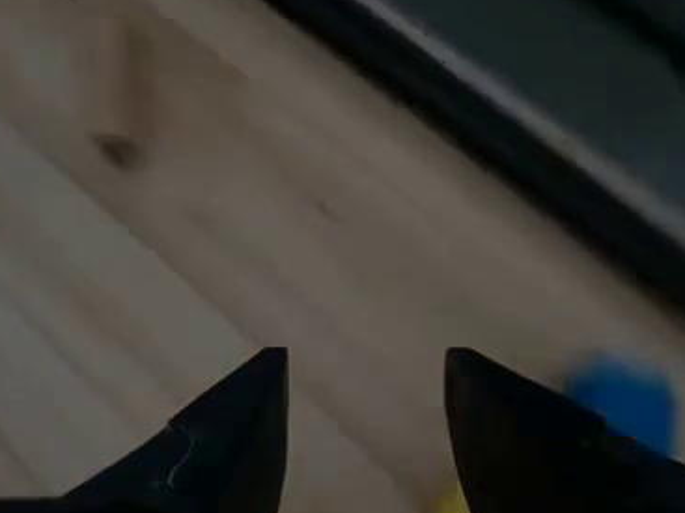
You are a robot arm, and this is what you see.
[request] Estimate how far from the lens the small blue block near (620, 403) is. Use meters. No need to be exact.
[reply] Looks like 0.21m.
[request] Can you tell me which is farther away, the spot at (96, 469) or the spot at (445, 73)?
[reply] The spot at (445, 73) is the more distant one.
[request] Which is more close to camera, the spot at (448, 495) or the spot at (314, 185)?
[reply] The spot at (448, 495) is closest.
